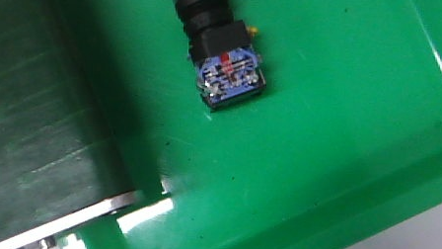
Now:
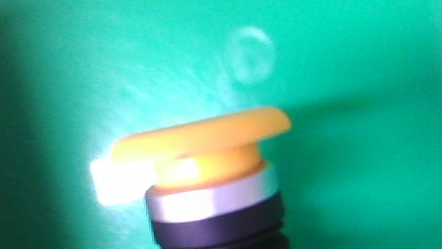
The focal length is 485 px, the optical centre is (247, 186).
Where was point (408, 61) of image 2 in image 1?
out of view
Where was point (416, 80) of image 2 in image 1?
out of view
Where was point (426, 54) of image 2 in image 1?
out of view
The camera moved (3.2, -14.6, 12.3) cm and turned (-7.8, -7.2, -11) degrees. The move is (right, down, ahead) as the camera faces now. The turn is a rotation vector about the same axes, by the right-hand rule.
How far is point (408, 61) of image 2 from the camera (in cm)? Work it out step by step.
In image 1: out of view, so can't triangulate
Estimated depth ≈ 14.3 cm
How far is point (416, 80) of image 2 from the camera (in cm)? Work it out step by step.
In image 1: out of view, so can't triangulate
Estimated depth ≈ 14.4 cm
